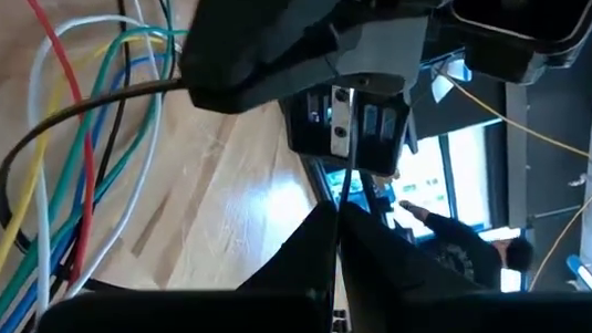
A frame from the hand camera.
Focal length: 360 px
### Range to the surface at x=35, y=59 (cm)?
13.1 cm

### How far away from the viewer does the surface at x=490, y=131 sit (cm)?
328.2 cm

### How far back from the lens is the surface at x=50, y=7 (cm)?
14.5 cm

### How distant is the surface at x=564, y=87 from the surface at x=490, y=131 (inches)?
28.6 in

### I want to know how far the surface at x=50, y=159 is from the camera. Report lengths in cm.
12.7 cm

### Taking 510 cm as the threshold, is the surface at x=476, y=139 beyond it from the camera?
no

